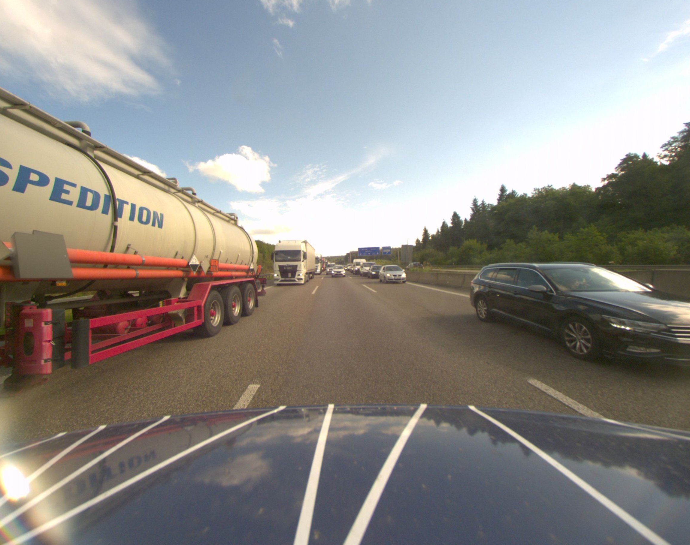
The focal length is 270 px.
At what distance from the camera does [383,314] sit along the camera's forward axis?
29.8 feet

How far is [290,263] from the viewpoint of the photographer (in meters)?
22.1

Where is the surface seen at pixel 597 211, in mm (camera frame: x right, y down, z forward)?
(71854, -17410, 81583)

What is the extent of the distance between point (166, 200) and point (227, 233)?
8.03 ft

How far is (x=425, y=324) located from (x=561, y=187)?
9108 cm

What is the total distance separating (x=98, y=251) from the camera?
11.1 ft

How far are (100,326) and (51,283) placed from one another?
2621 mm

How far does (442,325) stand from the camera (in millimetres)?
7459

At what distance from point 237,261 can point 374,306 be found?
5567mm

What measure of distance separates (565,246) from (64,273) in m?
46.8

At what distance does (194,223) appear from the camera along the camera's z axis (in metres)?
5.89

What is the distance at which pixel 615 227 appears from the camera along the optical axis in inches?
2517

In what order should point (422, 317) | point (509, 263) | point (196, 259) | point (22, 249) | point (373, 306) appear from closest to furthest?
point (22, 249) → point (196, 259) → point (422, 317) → point (373, 306) → point (509, 263)

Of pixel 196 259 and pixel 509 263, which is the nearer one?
pixel 196 259

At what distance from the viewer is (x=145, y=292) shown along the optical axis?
5.01 meters

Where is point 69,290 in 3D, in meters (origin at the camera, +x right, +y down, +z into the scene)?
(-3.07, 0.21, 2.89)

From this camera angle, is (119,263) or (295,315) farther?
(295,315)

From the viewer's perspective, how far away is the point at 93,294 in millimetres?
3230

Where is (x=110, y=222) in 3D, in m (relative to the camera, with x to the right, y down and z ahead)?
(-3.18, -0.67, 3.53)

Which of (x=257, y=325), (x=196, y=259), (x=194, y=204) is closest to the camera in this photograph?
(x=196, y=259)

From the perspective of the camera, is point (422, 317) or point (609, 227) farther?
point (609, 227)

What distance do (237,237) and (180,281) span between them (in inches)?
154

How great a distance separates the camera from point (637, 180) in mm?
64438
